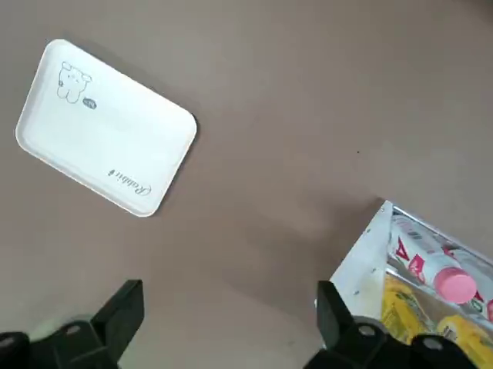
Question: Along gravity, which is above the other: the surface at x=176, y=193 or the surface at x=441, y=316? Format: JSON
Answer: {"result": "surface at x=441, y=316"}

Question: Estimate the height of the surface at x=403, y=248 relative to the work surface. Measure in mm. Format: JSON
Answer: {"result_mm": 108}

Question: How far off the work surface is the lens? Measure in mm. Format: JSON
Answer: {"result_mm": 536}

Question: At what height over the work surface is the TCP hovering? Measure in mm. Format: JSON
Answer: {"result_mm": 394}

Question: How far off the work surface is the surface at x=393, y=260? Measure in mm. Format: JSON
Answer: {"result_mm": 106}

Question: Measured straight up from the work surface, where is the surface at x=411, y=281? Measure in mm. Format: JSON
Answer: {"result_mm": 134}

